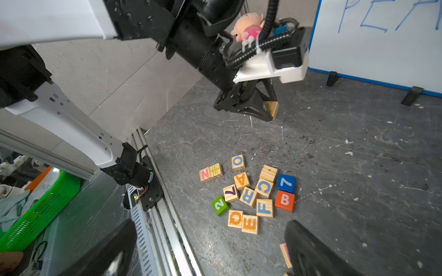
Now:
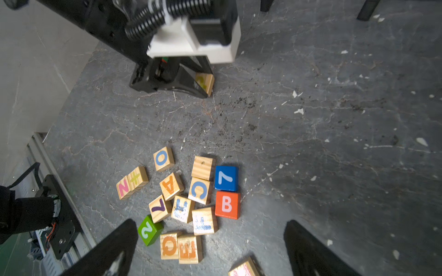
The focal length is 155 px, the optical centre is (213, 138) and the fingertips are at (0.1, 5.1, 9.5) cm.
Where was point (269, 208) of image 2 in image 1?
[317, 212]
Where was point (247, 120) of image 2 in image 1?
[307, 151]
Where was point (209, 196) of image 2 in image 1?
[270, 194]
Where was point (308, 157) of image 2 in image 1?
[353, 184]
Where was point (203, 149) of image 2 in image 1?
[269, 163]
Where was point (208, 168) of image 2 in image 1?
[273, 174]
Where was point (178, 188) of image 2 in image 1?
[248, 182]
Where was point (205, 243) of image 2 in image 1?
[262, 225]
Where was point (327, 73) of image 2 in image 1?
[374, 133]
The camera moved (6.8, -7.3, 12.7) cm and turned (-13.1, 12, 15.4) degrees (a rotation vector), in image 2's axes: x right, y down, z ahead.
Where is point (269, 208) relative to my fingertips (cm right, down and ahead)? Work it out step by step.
Match in image 1: (317, 212)
Lens distortion: small
With the camera's turn undone = (317, 212) rotated by (13.1, -12, -15.4) degrees = (280, 146)
Shift in y = 146 - 208 = -62 px
Pixels from centre = 146 - 138 = 8 px
Depth = (focal length * move down - pixels from centre * move ahead) / shift = (155 * (-7.3) - 8 * 12.7) / (-62) = (-1131.5 - 101.6) / (-62) = -1233.1 / (-62) = 19.9 cm
Right of the camera ≈ 7.2 cm
Down from the camera ≈ 8.5 cm
From the fingertips = (right, down, depth) - fingertips = (7.2, 8.5, 19.9) - (0.1, 5.1, 9.5) = (7.1, 3.4, 10.4) cm
Between the fingers? no
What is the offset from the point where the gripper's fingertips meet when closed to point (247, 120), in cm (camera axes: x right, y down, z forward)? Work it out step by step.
Match in image 1: (307, 151)
Lens distortion: small, but non-square pixels can throw off triangulation
Depth by eye ≈ 23.0 cm
Right of the camera ≈ 5.2 cm
Down from the camera ≈ -2.5 cm
From the fingertips = (right, down, depth) - fingertips = (5.2, -2.5, 23.0) - (0.1, 5.1, 9.5) = (5.1, -7.6, 13.5) cm
Between the fingers? no
